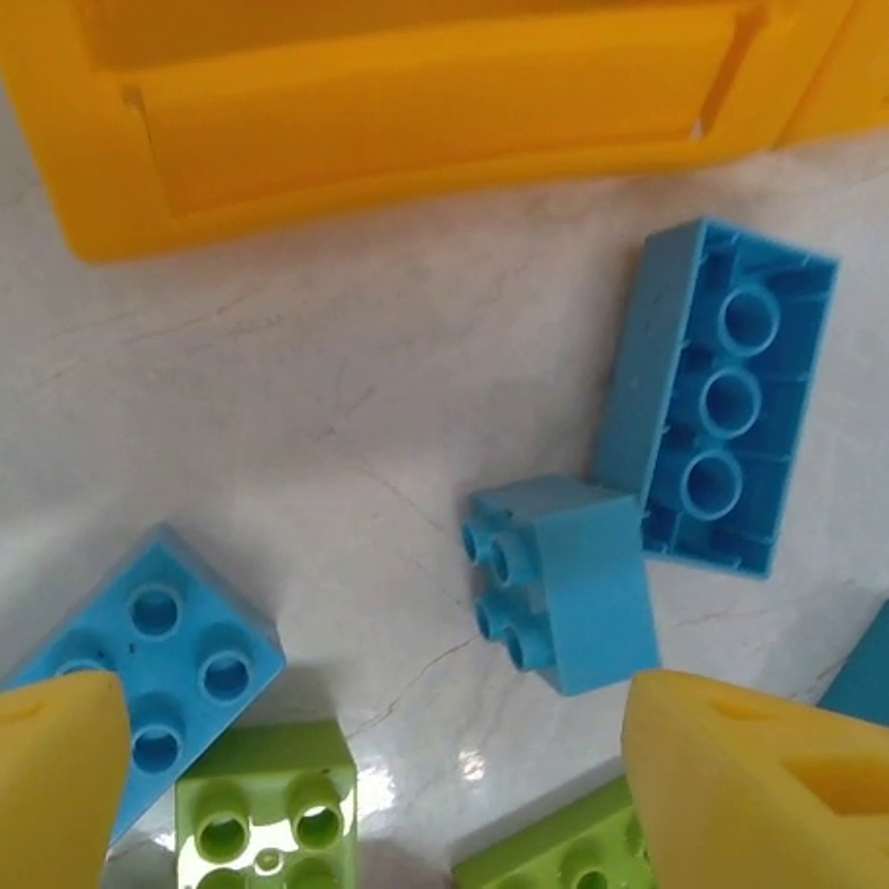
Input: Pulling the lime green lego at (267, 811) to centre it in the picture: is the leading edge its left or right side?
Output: right
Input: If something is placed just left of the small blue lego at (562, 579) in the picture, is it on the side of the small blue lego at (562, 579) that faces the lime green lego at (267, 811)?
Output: yes
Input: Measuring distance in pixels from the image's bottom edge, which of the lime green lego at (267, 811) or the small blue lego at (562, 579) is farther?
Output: the small blue lego
